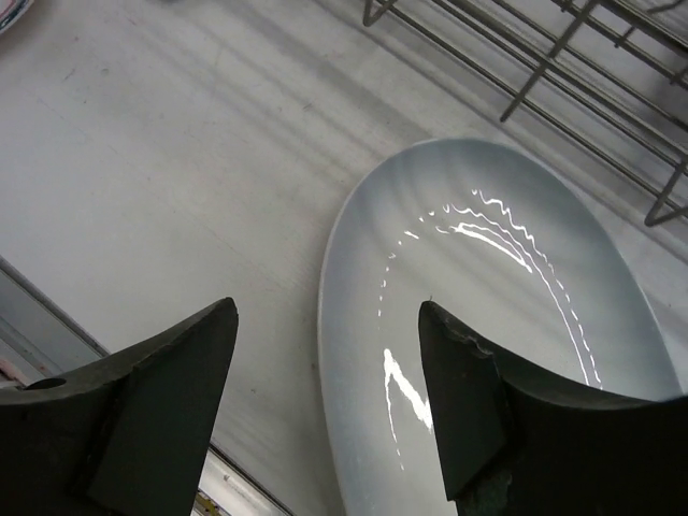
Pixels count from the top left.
The horizontal offset in the image from the tool tip to the big white oval plate located at (459,223) is 8.2 centimetres to the right.
Along the gripper's pointing direction, the dish rack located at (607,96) lies ahead of the fingertips by 21.2 centimetres.
Measured left/right from the fingertips, the dish rack sits 20.1 centimetres to the right.
